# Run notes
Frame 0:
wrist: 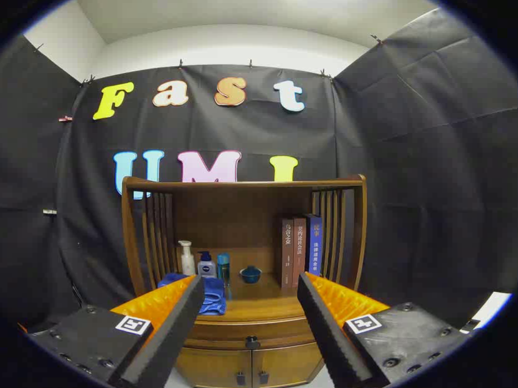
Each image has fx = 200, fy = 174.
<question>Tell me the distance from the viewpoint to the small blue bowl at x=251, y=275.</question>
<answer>25 inches</answer>
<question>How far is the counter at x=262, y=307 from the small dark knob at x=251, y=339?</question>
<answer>4 inches</answer>
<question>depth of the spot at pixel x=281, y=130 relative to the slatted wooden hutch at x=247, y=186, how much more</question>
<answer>29 inches</answer>
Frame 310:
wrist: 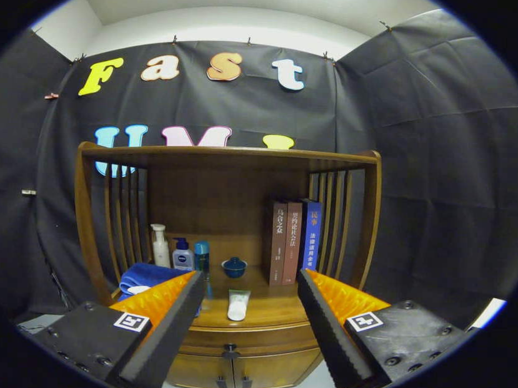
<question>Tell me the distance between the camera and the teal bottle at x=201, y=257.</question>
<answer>20 inches</answer>
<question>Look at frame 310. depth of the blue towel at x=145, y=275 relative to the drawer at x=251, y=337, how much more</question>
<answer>3 inches</answer>
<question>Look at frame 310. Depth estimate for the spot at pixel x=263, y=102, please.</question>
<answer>39 inches</answer>
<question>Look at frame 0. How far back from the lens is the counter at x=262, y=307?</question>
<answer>19 inches</answer>
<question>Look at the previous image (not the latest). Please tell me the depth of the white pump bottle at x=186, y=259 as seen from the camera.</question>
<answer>23 inches</answer>
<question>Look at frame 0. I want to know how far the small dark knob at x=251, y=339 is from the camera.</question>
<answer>16 inches</answer>
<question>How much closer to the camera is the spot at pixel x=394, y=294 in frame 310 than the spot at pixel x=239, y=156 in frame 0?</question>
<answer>15 inches</answer>
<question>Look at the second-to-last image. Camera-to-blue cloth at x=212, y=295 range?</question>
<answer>18 inches</answer>
